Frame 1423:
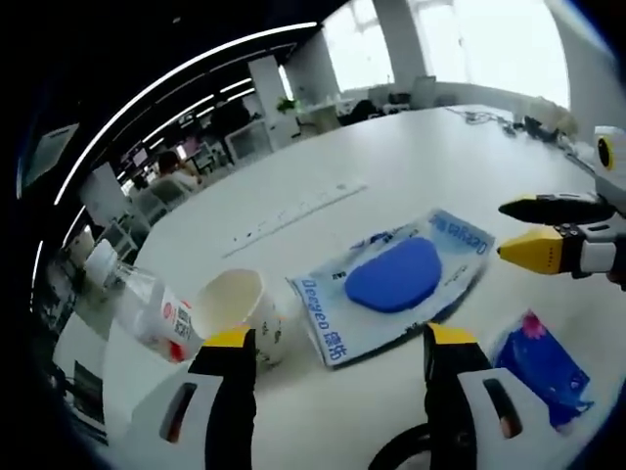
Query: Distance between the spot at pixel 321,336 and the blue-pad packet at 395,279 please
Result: About 9.1 cm.
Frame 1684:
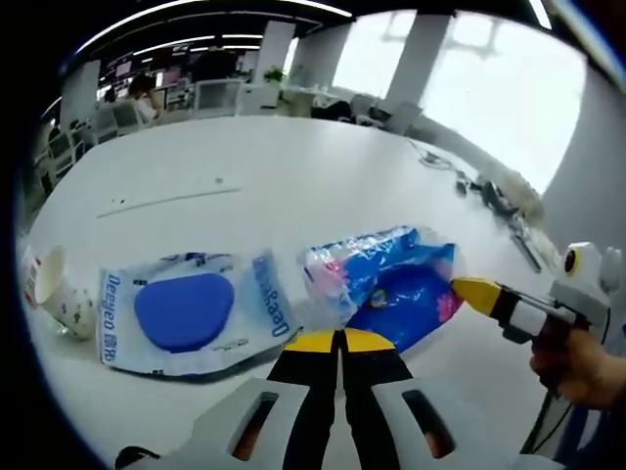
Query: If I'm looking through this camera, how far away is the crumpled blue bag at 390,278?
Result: About 16.0 cm.
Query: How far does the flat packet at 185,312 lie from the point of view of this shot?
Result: About 14.1 cm.
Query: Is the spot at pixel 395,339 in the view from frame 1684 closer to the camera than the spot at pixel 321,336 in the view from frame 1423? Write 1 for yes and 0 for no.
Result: 1
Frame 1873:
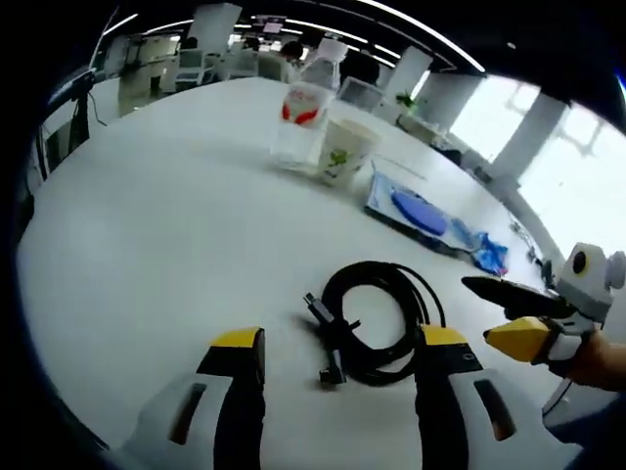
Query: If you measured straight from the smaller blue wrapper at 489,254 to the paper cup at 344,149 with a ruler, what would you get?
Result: About 34.8 cm.
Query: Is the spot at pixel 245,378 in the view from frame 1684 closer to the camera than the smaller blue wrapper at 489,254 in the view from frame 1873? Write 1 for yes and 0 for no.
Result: 1
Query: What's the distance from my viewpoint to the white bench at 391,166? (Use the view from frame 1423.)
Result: About 42.5 cm.
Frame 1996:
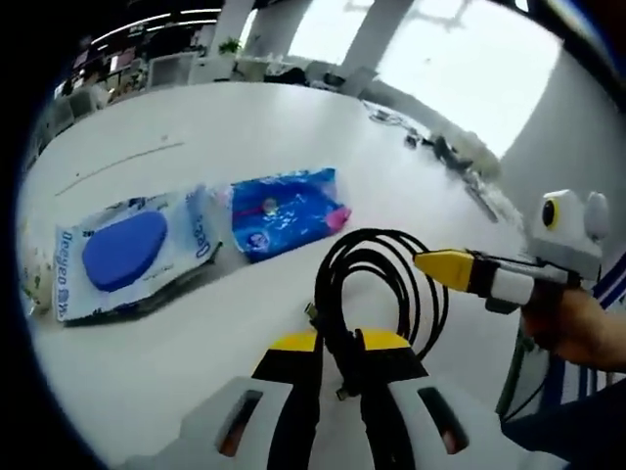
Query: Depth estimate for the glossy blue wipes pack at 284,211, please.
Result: About 20.8 cm.
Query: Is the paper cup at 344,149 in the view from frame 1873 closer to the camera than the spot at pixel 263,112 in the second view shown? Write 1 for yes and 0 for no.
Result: 1
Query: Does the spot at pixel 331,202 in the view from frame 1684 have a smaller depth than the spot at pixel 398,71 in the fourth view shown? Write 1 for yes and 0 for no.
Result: 1
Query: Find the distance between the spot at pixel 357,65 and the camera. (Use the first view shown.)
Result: About 261.6 cm.
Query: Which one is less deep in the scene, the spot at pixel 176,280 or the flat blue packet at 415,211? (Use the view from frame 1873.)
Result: The spot at pixel 176,280.
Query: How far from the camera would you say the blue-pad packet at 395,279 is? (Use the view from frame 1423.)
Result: About 20.0 cm.
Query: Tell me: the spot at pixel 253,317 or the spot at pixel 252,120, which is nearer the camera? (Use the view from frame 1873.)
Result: The spot at pixel 253,317.
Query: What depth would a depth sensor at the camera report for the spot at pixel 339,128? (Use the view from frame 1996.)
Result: About 47.9 cm.
